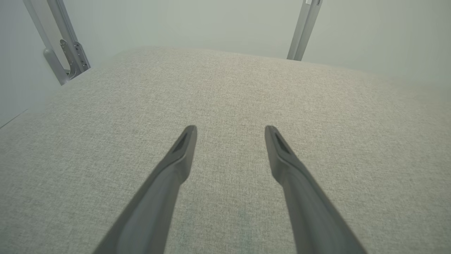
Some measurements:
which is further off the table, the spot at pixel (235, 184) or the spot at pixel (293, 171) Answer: The spot at pixel (293, 171).
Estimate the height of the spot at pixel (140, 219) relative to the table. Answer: 0.099 metres.
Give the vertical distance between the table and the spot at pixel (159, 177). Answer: 0.097 metres.
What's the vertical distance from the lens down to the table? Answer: 0.166 metres.
